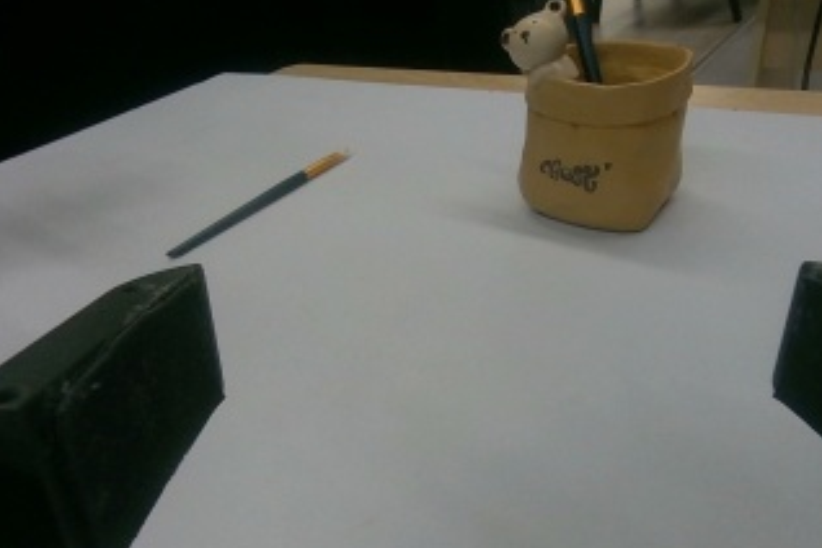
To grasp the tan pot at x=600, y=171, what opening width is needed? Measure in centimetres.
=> 7.5 centimetres
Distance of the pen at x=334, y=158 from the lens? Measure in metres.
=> 0.416 metres
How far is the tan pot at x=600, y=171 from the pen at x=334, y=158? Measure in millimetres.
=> 220 millimetres
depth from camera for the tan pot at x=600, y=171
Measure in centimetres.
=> 27.0 centimetres
